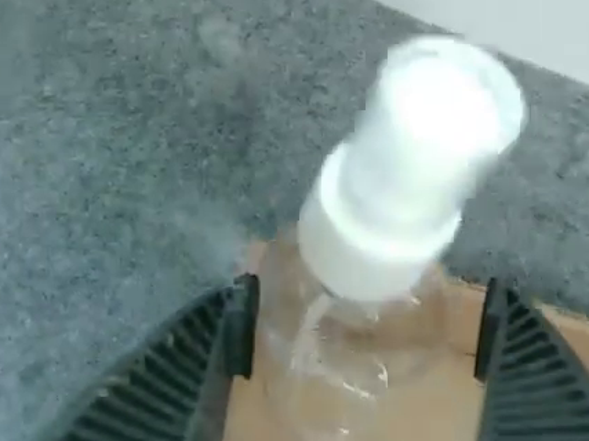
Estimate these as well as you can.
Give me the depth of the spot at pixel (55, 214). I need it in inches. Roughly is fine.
Estimated at 9 inches.
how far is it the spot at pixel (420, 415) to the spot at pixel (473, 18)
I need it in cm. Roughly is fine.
Approximately 17 centimetres.
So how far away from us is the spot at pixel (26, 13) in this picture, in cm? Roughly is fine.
About 27 centimetres from the camera.
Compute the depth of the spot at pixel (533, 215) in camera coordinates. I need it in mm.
About 236 millimetres from the camera.
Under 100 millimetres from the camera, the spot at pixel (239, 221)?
No.
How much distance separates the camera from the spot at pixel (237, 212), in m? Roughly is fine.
0.23 metres.
